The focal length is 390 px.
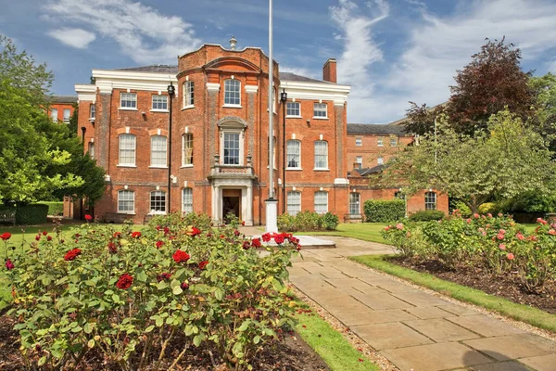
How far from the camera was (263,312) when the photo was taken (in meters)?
3.38

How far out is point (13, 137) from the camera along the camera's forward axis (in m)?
20.8

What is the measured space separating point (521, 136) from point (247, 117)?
55.7ft

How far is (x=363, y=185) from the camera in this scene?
3331 cm

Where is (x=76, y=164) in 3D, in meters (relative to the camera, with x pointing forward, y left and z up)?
(24.86, 12.96, 1.34)

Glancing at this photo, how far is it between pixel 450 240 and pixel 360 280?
2.08 meters

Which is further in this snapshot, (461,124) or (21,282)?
(461,124)

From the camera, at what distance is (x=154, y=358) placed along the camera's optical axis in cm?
383

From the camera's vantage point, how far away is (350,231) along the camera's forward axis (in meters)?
21.4

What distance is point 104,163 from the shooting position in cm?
2736

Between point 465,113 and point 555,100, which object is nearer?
point 465,113

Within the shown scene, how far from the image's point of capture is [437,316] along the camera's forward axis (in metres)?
5.73

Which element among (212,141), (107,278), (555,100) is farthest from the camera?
(555,100)

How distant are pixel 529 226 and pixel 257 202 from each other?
54.6ft

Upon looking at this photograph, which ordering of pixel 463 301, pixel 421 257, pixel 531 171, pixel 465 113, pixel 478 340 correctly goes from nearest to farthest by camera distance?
pixel 478 340 → pixel 463 301 → pixel 421 257 → pixel 531 171 → pixel 465 113

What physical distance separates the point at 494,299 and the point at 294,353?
13.7 ft

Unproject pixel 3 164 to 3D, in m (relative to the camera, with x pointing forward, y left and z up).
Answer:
(20.16, 14.32, 1.09)

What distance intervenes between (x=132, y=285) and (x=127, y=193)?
26323 mm

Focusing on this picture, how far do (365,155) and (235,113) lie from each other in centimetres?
3987

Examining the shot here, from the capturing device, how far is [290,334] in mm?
4809

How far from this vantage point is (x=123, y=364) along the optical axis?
3.18 m

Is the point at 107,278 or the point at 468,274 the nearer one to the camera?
the point at 107,278

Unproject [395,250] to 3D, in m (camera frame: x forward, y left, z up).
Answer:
(12.37, -3.75, -2.09)
